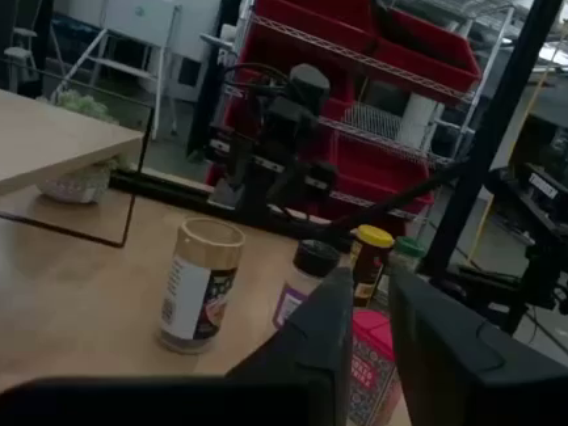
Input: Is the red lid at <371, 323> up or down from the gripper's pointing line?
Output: down
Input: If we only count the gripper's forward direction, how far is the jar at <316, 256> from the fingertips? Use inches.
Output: 10.7
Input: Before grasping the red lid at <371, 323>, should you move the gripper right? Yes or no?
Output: Yes
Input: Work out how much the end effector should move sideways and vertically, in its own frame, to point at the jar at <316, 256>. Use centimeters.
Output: 2.6 to the left and 12.2 down
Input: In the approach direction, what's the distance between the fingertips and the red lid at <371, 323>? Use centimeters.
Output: 22.6
